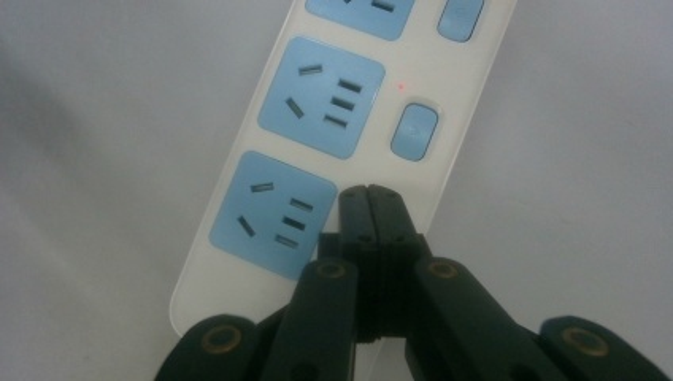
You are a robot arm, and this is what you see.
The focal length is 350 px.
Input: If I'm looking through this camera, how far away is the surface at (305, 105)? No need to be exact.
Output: 11 cm.
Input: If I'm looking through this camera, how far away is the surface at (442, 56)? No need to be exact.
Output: 11 cm.
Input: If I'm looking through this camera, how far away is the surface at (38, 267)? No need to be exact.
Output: 15 cm.
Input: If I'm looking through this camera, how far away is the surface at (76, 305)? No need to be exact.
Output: 15 cm.
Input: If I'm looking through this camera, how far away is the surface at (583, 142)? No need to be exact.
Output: 13 cm.
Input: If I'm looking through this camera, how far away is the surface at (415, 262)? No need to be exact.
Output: 8 cm.
